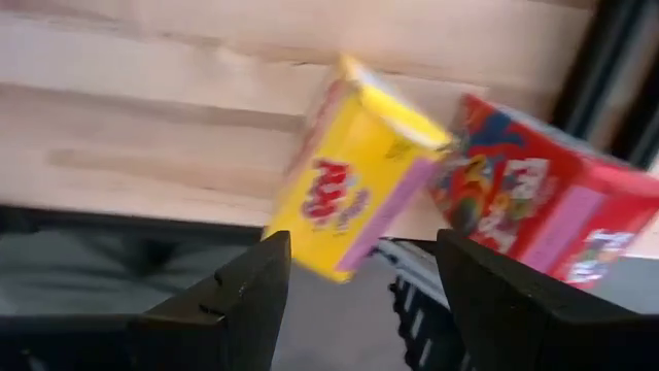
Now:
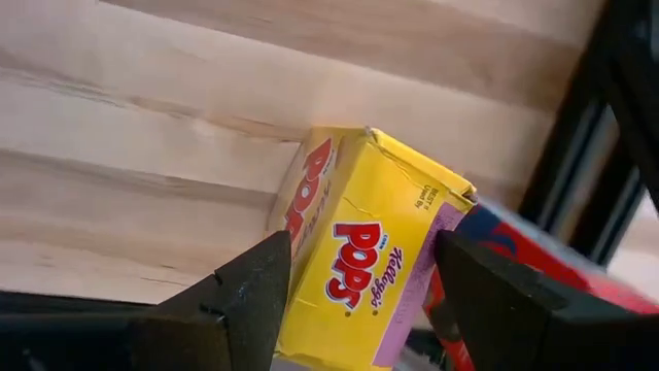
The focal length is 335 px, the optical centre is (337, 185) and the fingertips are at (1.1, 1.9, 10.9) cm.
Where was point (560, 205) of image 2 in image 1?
[593, 105]
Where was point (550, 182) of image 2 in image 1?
[581, 83]
